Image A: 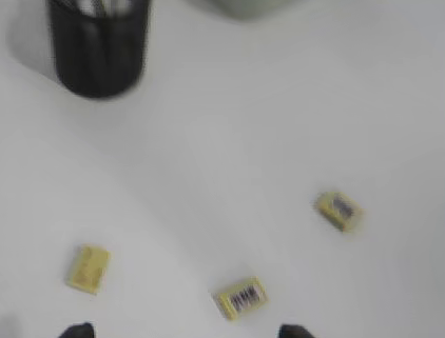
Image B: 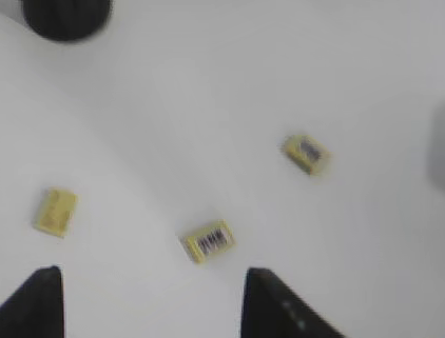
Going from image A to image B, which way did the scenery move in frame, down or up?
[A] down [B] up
B

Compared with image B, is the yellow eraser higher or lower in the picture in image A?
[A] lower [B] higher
A

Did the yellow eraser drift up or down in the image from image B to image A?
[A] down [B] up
A

